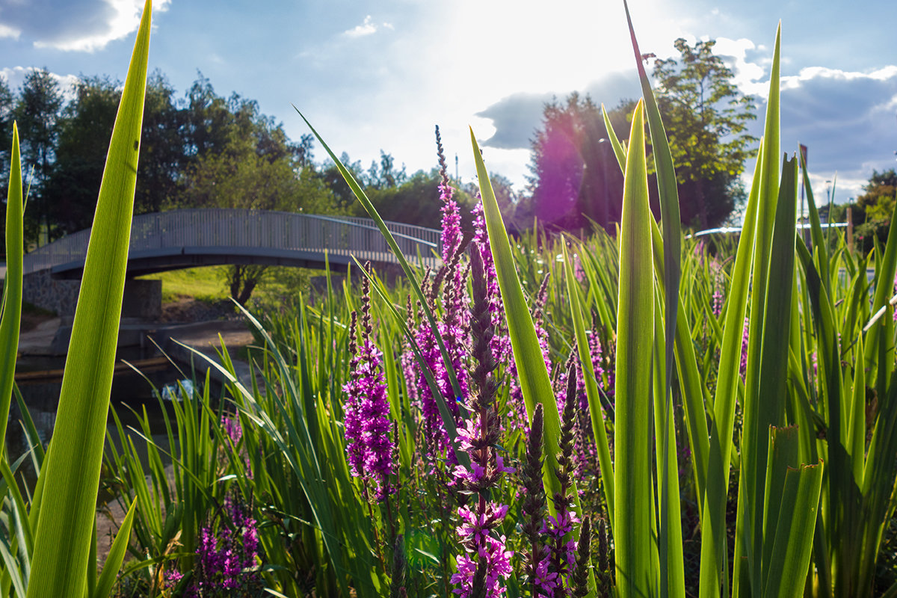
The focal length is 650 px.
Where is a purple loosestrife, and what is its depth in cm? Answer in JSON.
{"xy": [368, 409], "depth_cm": 71.8}
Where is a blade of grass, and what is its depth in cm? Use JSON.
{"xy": [524, 333], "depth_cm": 64.4}
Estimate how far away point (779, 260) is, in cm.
65.8
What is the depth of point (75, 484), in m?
0.608
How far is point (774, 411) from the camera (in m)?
0.657
